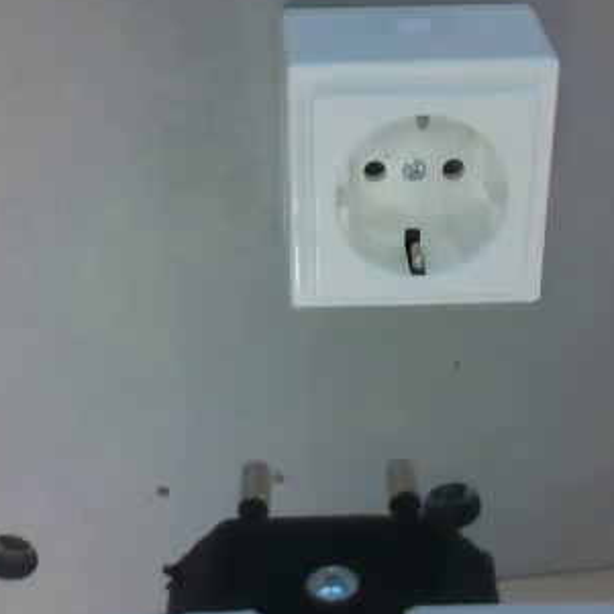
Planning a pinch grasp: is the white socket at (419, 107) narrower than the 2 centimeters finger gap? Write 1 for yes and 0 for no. 0
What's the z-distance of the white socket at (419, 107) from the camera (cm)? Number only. 27.3
